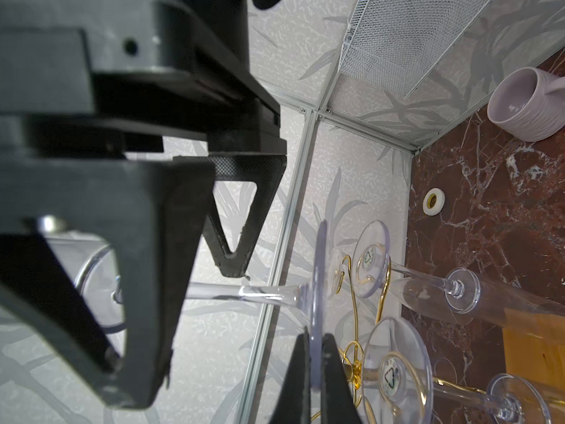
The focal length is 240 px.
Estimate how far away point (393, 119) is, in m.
0.800
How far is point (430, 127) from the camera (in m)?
0.799
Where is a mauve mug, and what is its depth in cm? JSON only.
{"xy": [534, 102], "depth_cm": 38.2}
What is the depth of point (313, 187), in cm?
76.3
